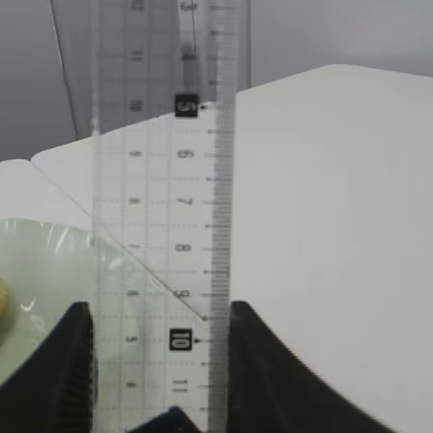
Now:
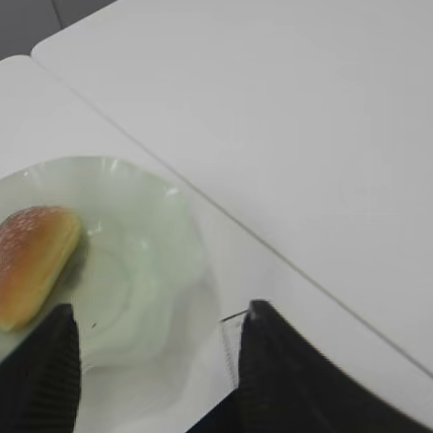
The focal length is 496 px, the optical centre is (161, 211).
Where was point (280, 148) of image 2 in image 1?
[264, 250]
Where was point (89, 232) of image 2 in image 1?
[19, 312]
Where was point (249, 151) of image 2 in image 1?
hidden
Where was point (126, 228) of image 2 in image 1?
[61, 310]
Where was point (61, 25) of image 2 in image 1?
hidden
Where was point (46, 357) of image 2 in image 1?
on the gripper
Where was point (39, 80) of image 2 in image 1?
[28, 179]
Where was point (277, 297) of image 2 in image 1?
hidden
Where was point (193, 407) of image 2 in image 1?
out of view
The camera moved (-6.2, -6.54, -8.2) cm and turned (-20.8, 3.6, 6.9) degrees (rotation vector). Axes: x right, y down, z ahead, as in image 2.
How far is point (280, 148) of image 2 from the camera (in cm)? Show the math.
In image 1: (264, 250)
Lens distortion: small
With the camera's turn undone = (264, 250) rotated by (20.8, -3.6, -6.9) degrees = (228, 55)
Disparity in y = 55 − 148 = -93 px
Pixels from centre = 55 − 211 = -156 px
Depth = (focal length × move down − pixels from centre × move ahead) ÷ disparity = (496 × (-6.54) − (-156) × (-8.2)) ÷ (-93) = (-3243.84 − 1279.2) ÷ (-93) = -4523.04 ÷ (-93) = 48.6 cm
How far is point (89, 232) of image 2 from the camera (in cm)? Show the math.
In image 1: (19, 312)
Lens distortion: small
With the camera's turn undone = (19, 312) rotated by (20.8, -3.6, -6.9) degrees = (-11, 149)
Disparity in x = -11 − 89 = -100 px
Pixels from centre = -11 − 161 = -172 px
Depth = (focal length × move right − pixels from centre × move ahead) ÷ disparity = (496 × (-6.2) − (-172) × (-8.2)) ÷ (-100) = (-3075.2 − 1410.4) ÷ (-100) = -4485.6 ÷ (-100) = 44.9 cm
